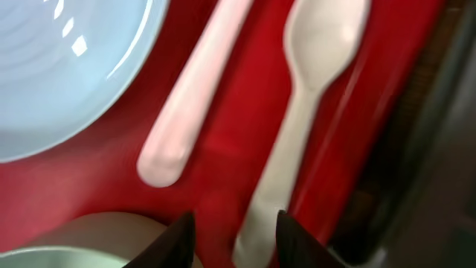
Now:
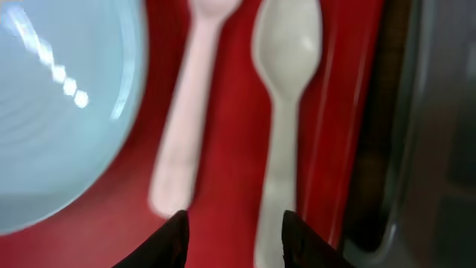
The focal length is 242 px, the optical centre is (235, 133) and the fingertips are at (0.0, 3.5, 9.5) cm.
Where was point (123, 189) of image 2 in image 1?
[111, 147]
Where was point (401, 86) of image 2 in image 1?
[426, 105]
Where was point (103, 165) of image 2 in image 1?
[93, 117]
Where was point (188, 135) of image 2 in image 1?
[192, 106]
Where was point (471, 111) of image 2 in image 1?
out of view
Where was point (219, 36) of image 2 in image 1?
[252, 4]
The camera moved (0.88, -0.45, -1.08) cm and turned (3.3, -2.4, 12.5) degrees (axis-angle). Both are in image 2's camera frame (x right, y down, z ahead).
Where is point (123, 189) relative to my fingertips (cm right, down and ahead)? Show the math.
Same point in image 1: (111, 147)
Lens distortion: small
Corrected for the turn = (111, 147) rotated by (-3.3, 2.4, -12.5) degrees = (130, 186)
Shift in x = 130 - 123 = 7 px, too small to triangulate
Depth ≈ 13.8 cm
Right of the camera = (x - centre x) × depth / focal length = (123 - 235) × 13.8 / 242 = -6.4 cm
Down from the camera = (y - centre y) × depth / focal length = (189 - 133) × 13.8 / 242 = 3.2 cm
From the fingertips = (right, down, depth) - fingertips = (-6.4, 3.2, 13.8) - (0.0, 3.5, 9.5) = (-6.4, -0.3, 4.3) cm
Between the fingers? no
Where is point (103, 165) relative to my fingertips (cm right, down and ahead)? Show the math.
Same point in image 1: (93, 117)
Lens distortion: small
Corrected for the turn = (93, 117) rotated by (-3.3, 2.4, -12.5) degrees = (107, 160)
Shift in y = 160 - 165 = -5 px, too small to triangulate
Depth ≈ 12.0 cm
Right of the camera = (x - centre x) × depth / focal length = (103 - 235) × 12.0 / 242 = -6.5 cm
Down from the camera = (y - centre y) × depth / focal length = (165 - 133) × 12.0 / 242 = 1.6 cm
From the fingertips = (right, down, depth) - fingertips = (-6.5, 1.6, 12.0) - (0.0, 3.5, 9.5) = (-6.5, -1.9, 2.5) cm
Between the fingers? no
